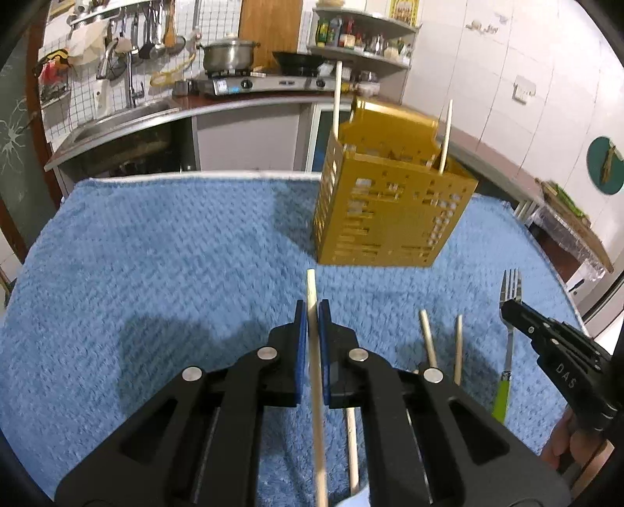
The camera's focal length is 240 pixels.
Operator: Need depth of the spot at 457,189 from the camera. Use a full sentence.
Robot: The distance between the lens and the spot at 457,189 is 20.5 centimeters.
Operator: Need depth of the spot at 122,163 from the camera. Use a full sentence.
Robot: The distance between the lens and the spot at 122,163 is 68.3 centimeters.
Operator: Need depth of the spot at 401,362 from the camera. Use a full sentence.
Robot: The distance between the lens and the spot at 401,362 is 19.4 centimeters.
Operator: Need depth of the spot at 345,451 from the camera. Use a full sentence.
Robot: The distance between the lens and the spot at 345,451 is 13.4 centimeters.
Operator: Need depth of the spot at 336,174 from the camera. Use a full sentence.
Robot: The distance between the lens and the spot at 336,174 is 20.4 centimeters.
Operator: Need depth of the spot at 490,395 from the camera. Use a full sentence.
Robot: The distance between the lens and the spot at 490,395 is 16.6 centimeters.
